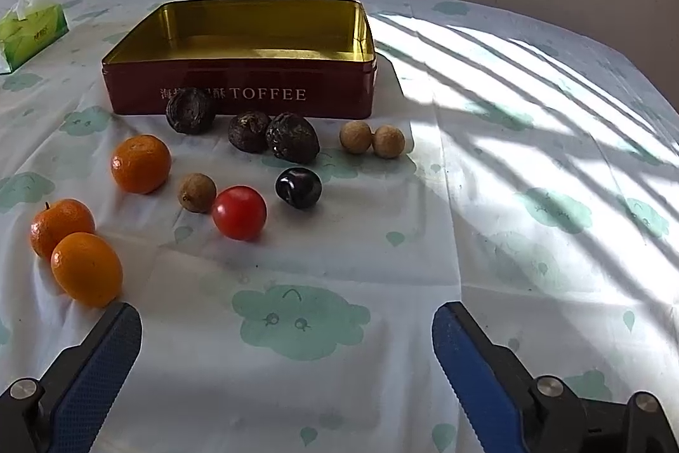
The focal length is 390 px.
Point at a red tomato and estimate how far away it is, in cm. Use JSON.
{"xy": [238, 209], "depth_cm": 21.1}
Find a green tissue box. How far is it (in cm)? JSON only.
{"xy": [34, 22], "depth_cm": 44.3}
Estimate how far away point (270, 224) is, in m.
0.234
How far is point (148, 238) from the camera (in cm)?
22.6
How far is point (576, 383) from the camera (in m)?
0.148
